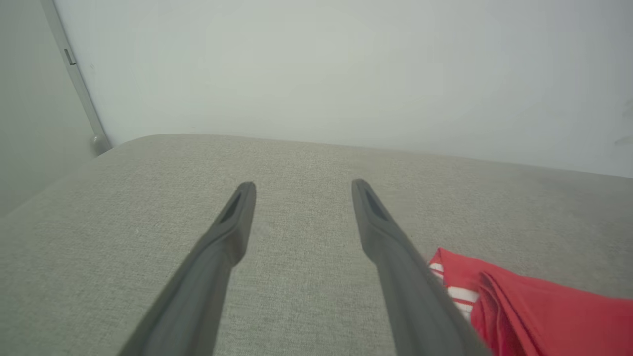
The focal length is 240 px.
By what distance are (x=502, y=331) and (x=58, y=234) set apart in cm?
39.9

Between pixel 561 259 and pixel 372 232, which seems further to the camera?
pixel 561 259

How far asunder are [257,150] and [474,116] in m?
0.52

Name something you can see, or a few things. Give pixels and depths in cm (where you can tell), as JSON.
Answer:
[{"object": "pale wall", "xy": [316, 74], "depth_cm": 56.4}, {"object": "garment", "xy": [544, 316]}]

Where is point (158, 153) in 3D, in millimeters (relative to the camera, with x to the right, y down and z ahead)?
(-257, -25, 392)

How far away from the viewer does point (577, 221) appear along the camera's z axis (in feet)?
0.94

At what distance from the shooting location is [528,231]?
10.49 inches

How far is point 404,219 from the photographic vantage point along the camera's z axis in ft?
0.89

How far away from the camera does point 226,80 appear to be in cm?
59.1

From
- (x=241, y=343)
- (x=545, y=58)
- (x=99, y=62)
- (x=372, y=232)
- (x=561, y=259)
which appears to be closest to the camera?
(x=372, y=232)

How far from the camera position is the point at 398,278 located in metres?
0.06

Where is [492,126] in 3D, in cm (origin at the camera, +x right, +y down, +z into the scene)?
(43.9, -10.3, 59.0)

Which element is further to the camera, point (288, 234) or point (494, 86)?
point (494, 86)

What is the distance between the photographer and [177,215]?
0.26 meters

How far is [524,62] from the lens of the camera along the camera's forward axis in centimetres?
51.2

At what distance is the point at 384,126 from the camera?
61.2 centimetres

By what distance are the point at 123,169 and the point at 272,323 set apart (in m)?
0.32

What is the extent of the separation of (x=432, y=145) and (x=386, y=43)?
0.918ft
